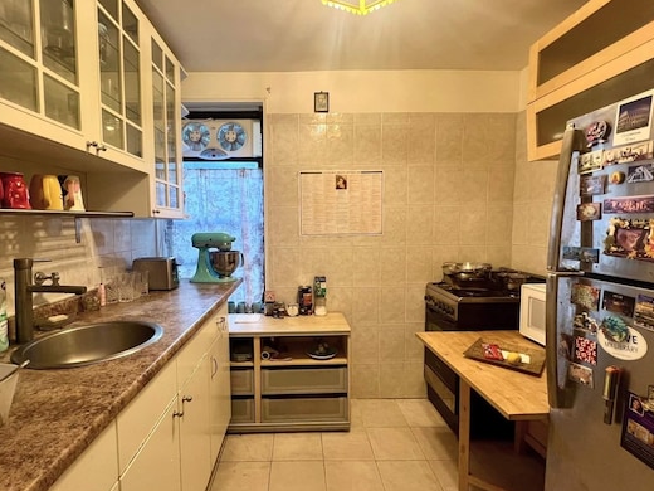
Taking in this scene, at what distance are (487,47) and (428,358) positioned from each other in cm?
211

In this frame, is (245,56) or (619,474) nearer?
(619,474)

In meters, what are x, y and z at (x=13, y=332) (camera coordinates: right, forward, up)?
(-1.08, 1.08, -0.30)

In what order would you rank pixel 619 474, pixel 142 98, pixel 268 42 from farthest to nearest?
pixel 268 42, pixel 142 98, pixel 619 474

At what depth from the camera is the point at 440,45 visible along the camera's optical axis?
2174 mm

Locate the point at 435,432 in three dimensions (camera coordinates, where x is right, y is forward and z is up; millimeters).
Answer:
(687, 2255, -1205)

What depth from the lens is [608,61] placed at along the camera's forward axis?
130 cm

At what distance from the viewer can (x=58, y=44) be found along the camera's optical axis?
3.36 feet

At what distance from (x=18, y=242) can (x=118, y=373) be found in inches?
30.5

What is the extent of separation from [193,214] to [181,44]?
3.88 feet

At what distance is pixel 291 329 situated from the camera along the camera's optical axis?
7.16 feet

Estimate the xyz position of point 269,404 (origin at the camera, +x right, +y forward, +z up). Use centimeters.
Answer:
(-38, 216, -102)

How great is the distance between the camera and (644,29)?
1.15 metres

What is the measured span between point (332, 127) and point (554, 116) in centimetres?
134

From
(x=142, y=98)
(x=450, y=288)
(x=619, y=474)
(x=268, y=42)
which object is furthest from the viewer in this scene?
(x=450, y=288)

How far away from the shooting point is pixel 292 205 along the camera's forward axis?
252 centimetres

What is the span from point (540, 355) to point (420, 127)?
1.68 meters

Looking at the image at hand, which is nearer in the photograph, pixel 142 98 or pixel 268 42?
pixel 142 98

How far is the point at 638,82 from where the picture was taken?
129 centimetres

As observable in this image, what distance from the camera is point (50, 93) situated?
0.95 m

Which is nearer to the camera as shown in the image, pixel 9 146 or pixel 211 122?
pixel 9 146

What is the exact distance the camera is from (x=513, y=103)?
2620 mm

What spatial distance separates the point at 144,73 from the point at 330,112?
1.31m
